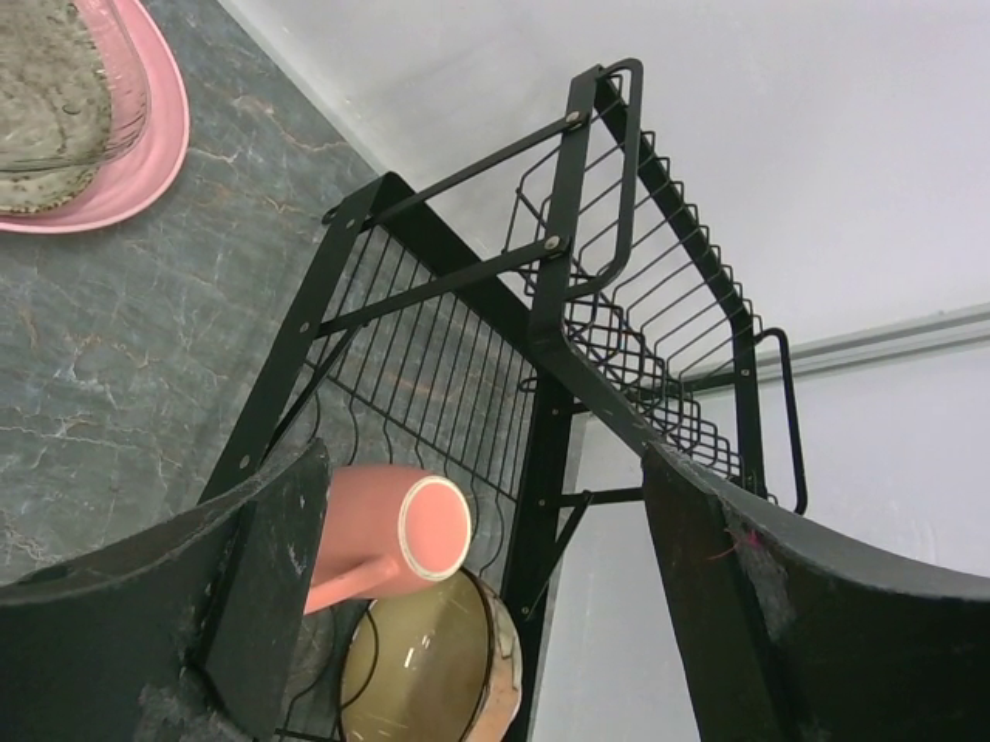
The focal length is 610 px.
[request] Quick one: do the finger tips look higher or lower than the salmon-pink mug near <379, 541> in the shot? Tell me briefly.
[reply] In the shot, the finger tips appear higher than the salmon-pink mug near <379, 541>.
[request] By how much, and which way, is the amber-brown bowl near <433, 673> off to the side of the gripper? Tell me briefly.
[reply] From here, 3.6 centimetres to the left.
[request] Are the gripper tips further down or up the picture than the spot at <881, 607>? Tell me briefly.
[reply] In the picture, the gripper tips appear further up.
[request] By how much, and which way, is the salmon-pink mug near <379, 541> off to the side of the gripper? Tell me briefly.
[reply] From here, 5.7 centimetres to the left.
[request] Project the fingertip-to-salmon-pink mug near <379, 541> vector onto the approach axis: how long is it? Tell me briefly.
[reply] 5.8 centimetres or so.
